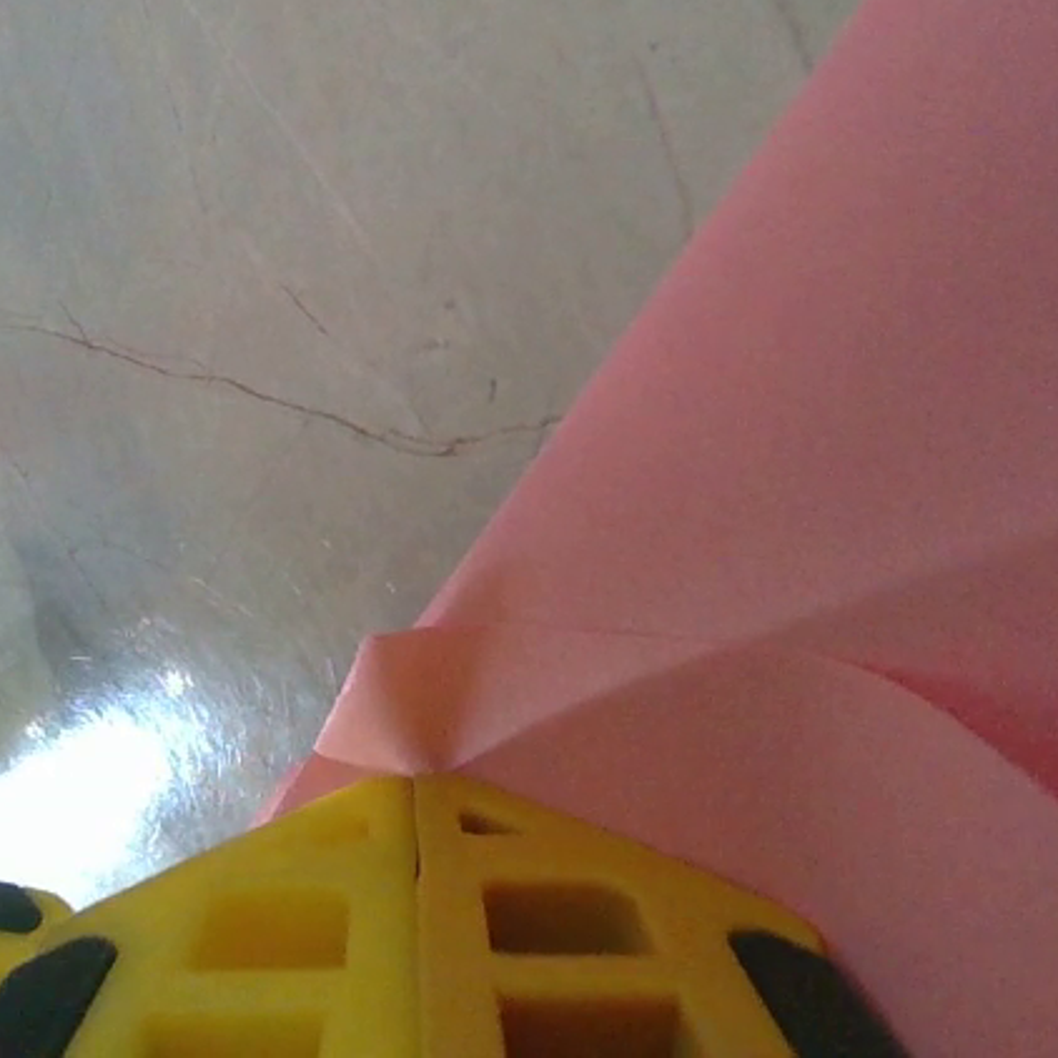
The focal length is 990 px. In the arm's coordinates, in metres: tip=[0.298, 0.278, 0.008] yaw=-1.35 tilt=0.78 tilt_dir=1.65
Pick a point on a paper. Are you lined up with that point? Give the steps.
Paper: at (868, 407)
Going straight down, the gripper lands at: (433, 821)
Offset right in the image ≈ 0.036 m
Offset up in the image ≈ 0.049 m
Image right, in the arm's axes = (cos(yaw), sin(yaw)) = (cos(-1.35), sin(-1.35)) = (0.219, -0.976)
Image up, in the arm's axes = (-sin(yaw), cos(yaw)) = (0.976, 0.219)
Move = offset right × image right + offset up × image up = 0.036 × (0.219, -0.976) + 0.049 × (0.976, 0.219) = (0.056, -0.024) m
Goal = tip + move = (0.298, 0.278) + (0.056, -0.024) = (0.354, 0.254) m
Length of the move = √(0.056² + (-0.024)²) = 0.061 m
Lined up (within 0.02 m)? 0.061 ≥ 0.02, so no
